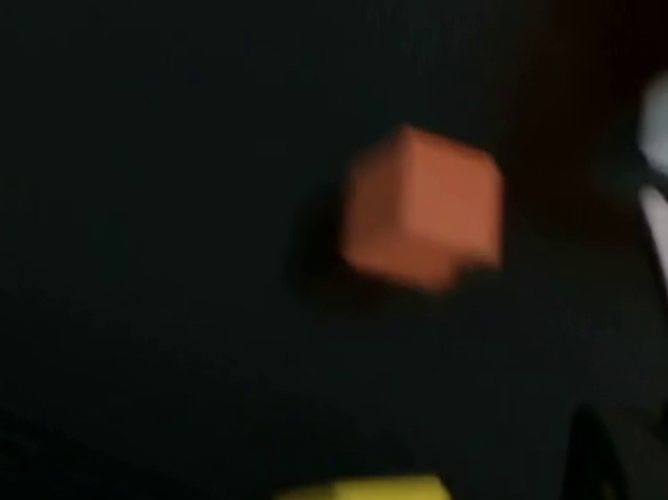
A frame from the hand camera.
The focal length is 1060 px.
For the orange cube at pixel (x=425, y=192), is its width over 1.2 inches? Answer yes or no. yes
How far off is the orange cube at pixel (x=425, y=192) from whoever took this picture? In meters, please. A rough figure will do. 0.36 meters
